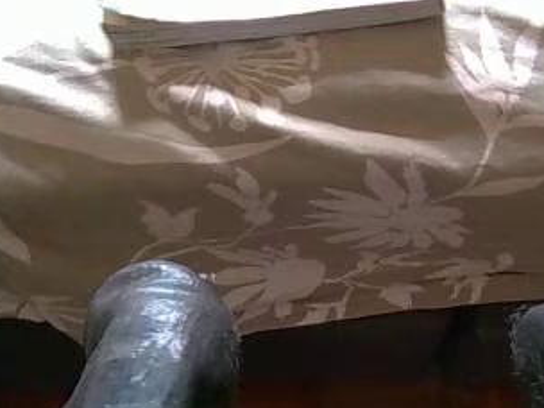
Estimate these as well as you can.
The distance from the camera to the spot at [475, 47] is 11.8 inches.
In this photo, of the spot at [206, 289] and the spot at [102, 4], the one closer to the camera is the spot at [206, 289].
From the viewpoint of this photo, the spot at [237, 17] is 11.8 inches away.
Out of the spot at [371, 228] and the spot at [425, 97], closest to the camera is the spot at [425, 97].
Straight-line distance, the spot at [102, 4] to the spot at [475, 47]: 6.0 inches.
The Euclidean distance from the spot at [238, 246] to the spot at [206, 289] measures 10.9 inches.
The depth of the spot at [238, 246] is 14.7 inches.
